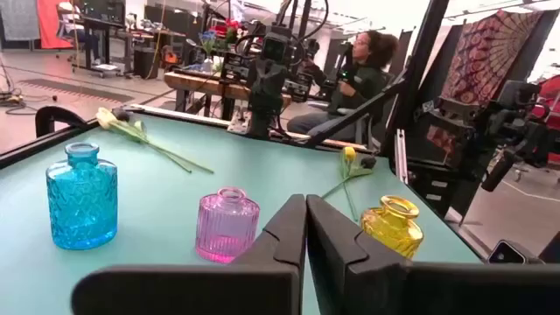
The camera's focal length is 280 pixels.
<question>How far does the arm still need to advance before the fingertips are even with the purple vase near (228, 213), in centimetres? No need to be exact. Don't use digits.</question>
<answer>Eighteen centimetres</answer>
<question>Calculate the end-effector-frame translation, excluding approach, that aligns the gripper with the purple vase near (228, 213). (in centimetres) No need to be exact. Don't use digits.</question>
<answer>Left: seven centimetres; down: eleven centimetres</answer>
<question>Left/right offset of the blue vase near (80, 176) with respect to the end effector, in centimetres? No need to be exact. Don't use digits.</question>
<answer>Left: twenty-two centimetres</answer>
<question>After a 8 centimetres push forward along its pointing axis, is the end effector still shy of the blue vase near (80, 176)?</question>
<answer>Yes</answer>
